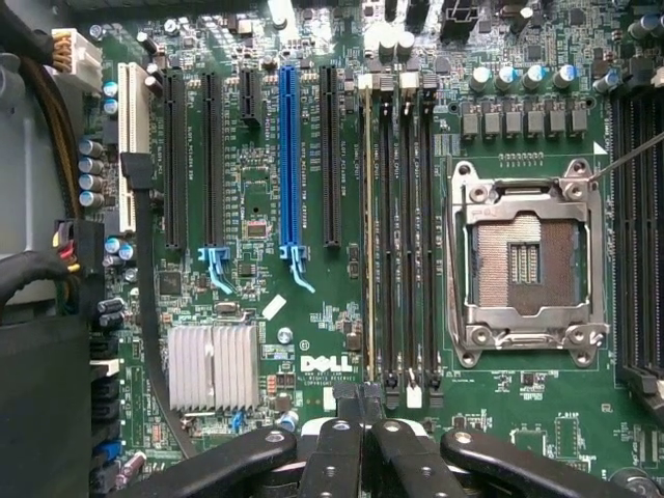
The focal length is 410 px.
If a bug swapped left and right in a detector, which object would it wrongly call the right one, the CPU socket or the silver heatsink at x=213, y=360?
A: the silver heatsink
B: the CPU socket
A
If this photo were printed on clear film and viewed from the back, would the CPU socket be on the left or right of the silver heatsink?
A: left
B: right
A
Rejecting the object shown higher in the frame, which of the CPU socket or the silver heatsink would be chosen?
A: the silver heatsink
B: the CPU socket
A
